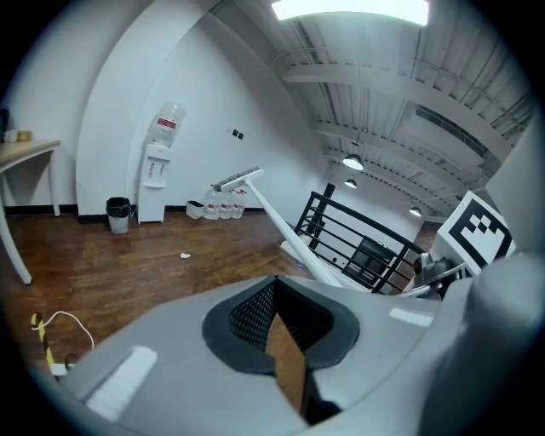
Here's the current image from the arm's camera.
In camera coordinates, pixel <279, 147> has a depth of 2.73 metres.
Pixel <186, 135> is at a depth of 1.27 metres.
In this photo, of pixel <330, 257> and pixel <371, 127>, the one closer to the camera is pixel <371, 127>.
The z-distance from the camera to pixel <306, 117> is 2.75 metres.
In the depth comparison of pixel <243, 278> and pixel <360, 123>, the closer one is pixel <243, 278>.
